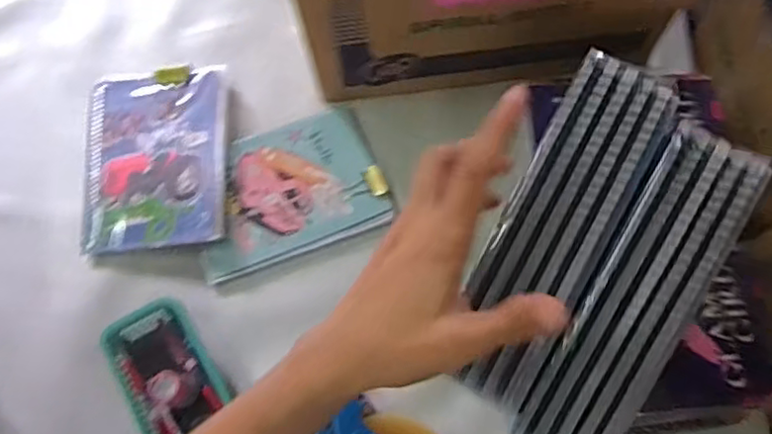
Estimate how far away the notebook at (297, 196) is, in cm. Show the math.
Edge pixels: (200, 256), (389, 187)
True span ≈ 22.5 cm
Span in pixels = √((389 - 200)² + (256 - 187)²) = 201 px
Focal length ≈ 630 px
Depth = focal length · true span / span in pixels = 630 · 22.5 / 201 = 70.5 cm
